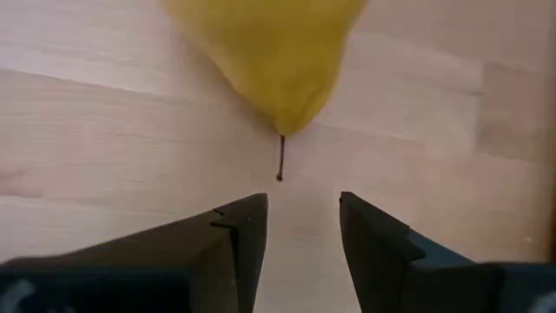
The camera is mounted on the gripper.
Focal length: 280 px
From the viewpoint of this photo, point column 295, row 156 is 0.129 m away.
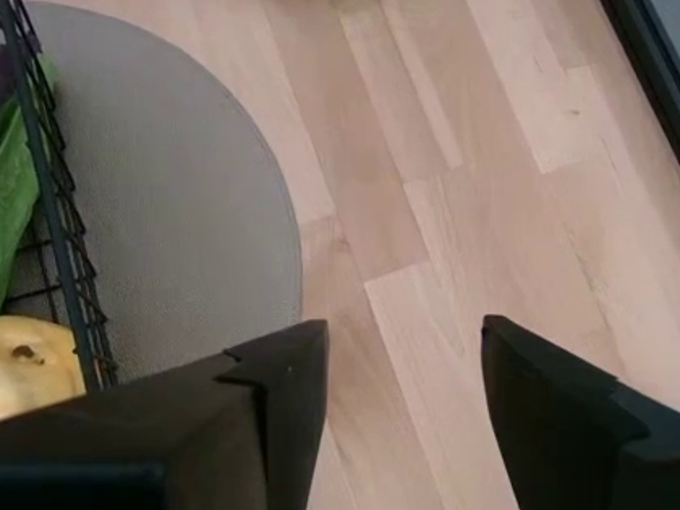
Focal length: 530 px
From the viewpoint of this photo, the mat near column 196, row 191 is 0.341 m away.
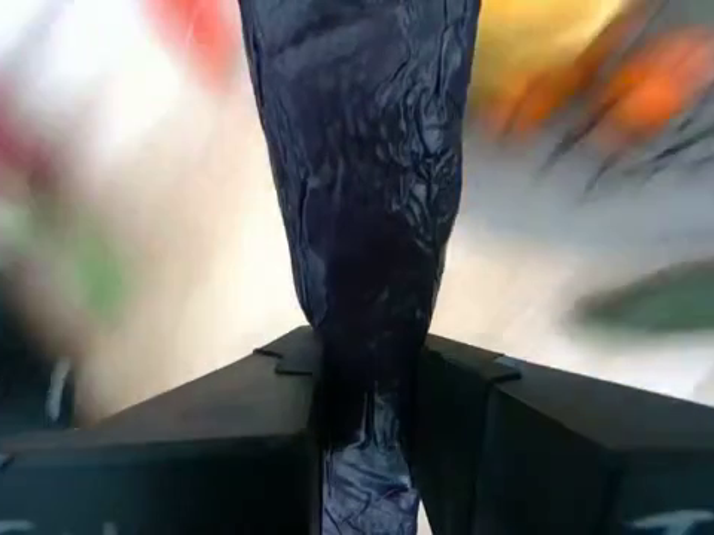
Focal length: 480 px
From the viewpoint of this photo, point column 235, row 244 is 0.287 m away.
